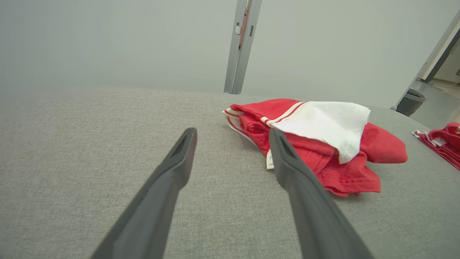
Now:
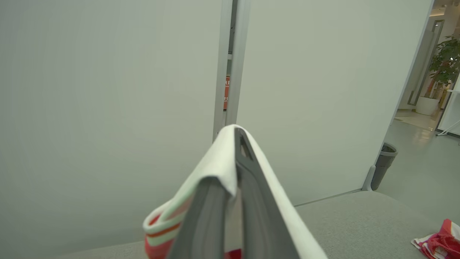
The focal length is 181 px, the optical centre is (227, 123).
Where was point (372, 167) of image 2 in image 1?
[393, 107]
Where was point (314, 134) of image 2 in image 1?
[339, 50]
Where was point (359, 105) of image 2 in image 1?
[397, 27]
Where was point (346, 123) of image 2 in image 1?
[378, 45]
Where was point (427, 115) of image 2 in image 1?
out of view
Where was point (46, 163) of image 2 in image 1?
[83, 25]
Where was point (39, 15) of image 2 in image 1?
out of view
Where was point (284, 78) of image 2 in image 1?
out of view
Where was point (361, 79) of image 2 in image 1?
out of view
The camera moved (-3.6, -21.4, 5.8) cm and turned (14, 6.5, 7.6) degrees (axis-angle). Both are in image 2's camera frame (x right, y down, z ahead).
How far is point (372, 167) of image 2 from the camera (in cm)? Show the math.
Match in image 1: (393, 107)
Lens distortion: too large to triangulate
Depth ≈ 106.4 cm
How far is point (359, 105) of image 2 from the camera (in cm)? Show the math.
Match in image 1: (397, 27)
Lens distortion: too large to triangulate
Depth ≈ 83.7 cm
